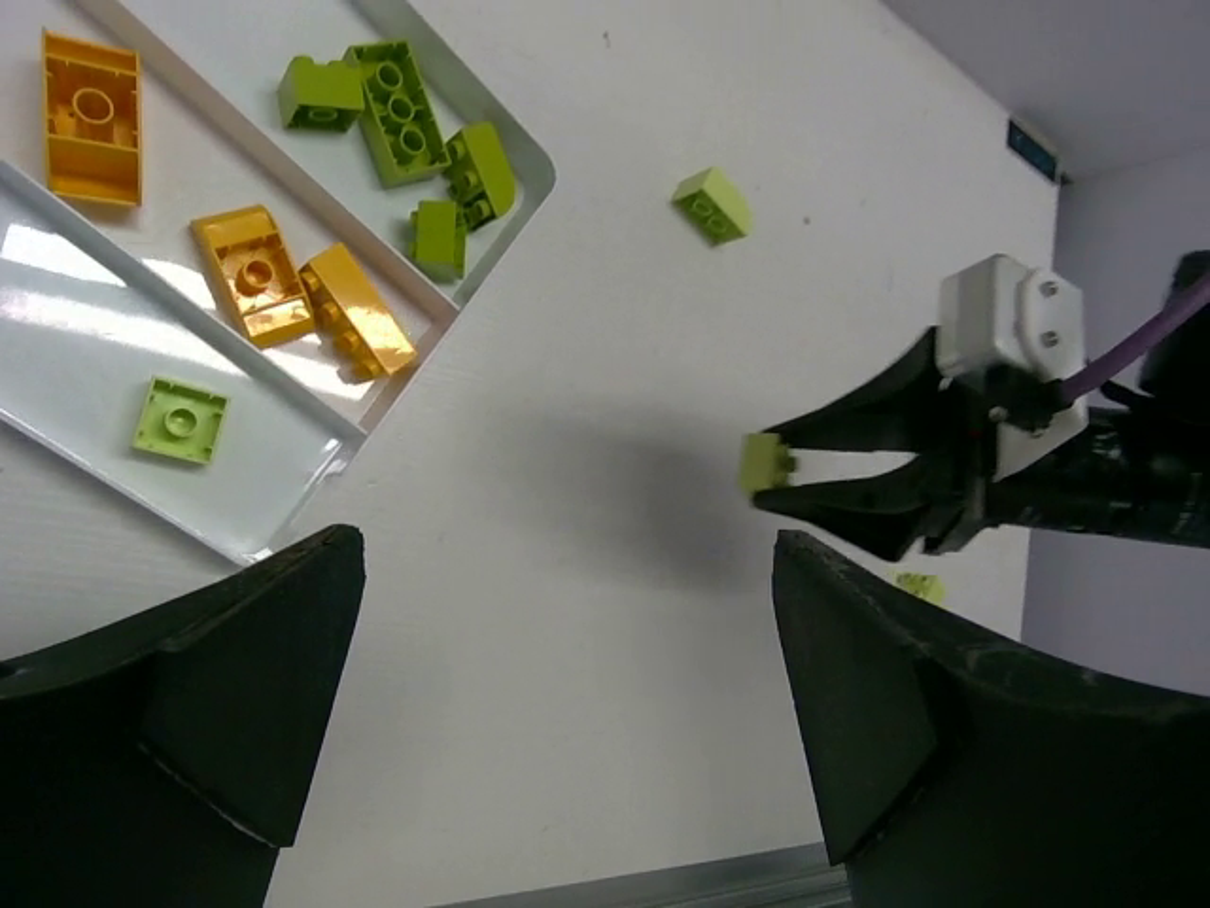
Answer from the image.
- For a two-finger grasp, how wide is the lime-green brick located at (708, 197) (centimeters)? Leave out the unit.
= 3.5
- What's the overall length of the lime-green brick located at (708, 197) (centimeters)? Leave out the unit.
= 5.2
